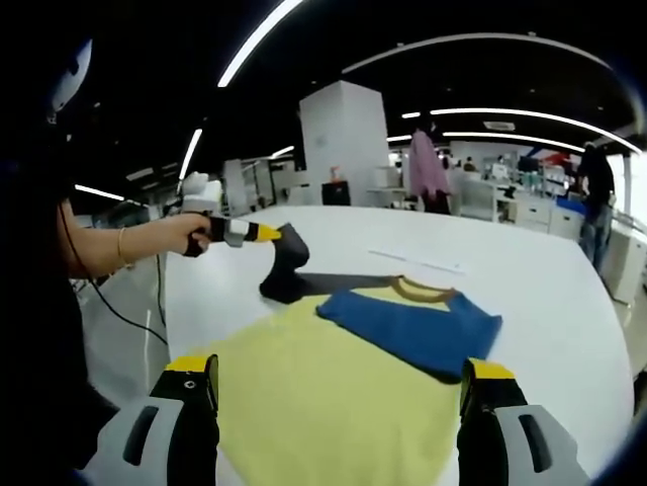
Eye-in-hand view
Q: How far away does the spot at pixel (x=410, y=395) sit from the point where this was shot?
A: 7.8 in
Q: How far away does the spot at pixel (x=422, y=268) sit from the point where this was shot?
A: 18.9 in
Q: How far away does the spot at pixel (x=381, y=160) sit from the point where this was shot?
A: 125.4 in
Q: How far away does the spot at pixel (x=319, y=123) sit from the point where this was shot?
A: 114.4 in
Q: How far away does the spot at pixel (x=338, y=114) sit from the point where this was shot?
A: 102.8 in
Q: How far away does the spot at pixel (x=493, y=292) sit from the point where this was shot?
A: 13.4 in
